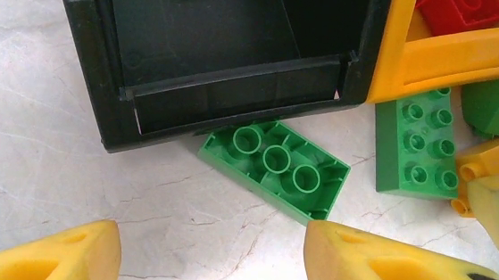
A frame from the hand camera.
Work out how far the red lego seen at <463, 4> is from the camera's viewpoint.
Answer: 0.198 meters
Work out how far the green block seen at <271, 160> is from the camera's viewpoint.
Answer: 0.165 meters
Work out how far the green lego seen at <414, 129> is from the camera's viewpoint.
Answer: 0.177 meters
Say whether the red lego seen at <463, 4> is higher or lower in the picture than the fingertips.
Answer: higher
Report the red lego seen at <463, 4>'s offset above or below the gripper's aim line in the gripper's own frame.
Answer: 0.039 meters up
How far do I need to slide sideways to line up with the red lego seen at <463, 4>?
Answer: 0.145 meters right
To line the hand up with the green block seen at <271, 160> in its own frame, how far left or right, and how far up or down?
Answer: 0.028 meters right, 0.023 meters down
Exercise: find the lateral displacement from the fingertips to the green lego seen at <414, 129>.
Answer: 0.103 meters right
